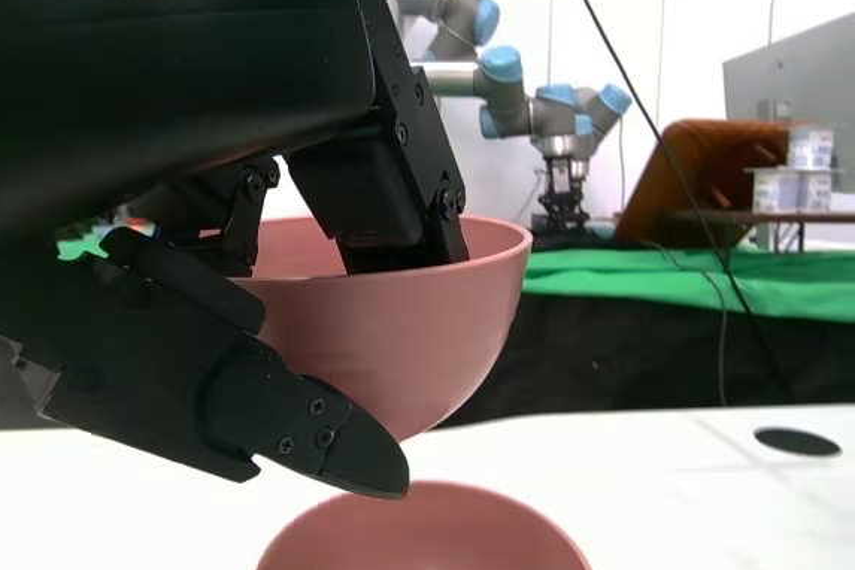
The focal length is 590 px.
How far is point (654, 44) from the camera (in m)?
1.930
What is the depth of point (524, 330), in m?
0.786
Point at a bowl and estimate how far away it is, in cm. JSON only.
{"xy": [455, 552], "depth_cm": 25.4}
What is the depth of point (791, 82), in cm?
124.6
